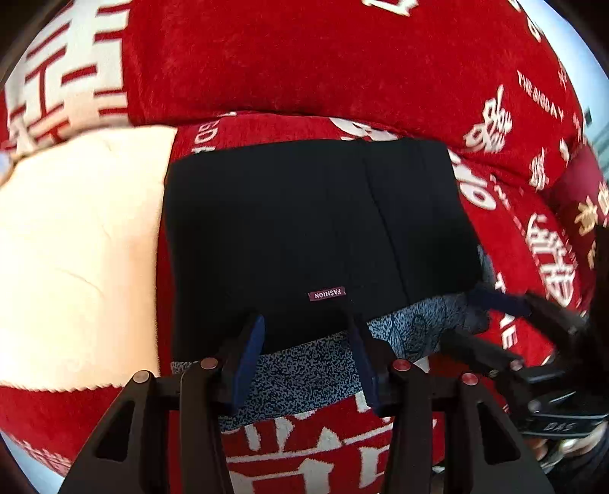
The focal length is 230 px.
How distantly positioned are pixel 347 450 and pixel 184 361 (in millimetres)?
136

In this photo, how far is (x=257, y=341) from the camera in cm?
10.0

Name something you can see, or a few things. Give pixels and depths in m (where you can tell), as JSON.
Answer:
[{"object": "cream cushion", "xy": [76, 247]}, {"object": "blue-speckled garment", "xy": [304, 372], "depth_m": 0.115}, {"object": "red sofa cover", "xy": [304, 57], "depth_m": 0.222}, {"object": "folded black pants", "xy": [304, 228], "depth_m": 0.147}]

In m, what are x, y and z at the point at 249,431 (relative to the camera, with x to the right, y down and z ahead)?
(-0.039, 0.120, 0.126)

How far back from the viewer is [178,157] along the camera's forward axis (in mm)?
240

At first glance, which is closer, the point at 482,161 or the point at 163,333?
the point at 163,333

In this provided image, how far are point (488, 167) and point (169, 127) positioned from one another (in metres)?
0.676

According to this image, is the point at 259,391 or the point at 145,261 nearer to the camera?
the point at 259,391

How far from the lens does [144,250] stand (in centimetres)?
16.9

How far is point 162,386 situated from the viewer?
6.4cm

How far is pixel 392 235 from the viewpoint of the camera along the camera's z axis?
0.158m

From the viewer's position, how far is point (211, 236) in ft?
0.445

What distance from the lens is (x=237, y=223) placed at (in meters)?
0.141

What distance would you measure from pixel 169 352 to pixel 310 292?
0.112m

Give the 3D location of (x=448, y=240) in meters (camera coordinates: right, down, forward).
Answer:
(0.115, -0.015, 0.165)

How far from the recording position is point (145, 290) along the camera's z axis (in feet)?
0.507

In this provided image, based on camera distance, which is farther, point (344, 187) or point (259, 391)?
point (344, 187)

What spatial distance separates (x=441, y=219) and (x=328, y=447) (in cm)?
20.1
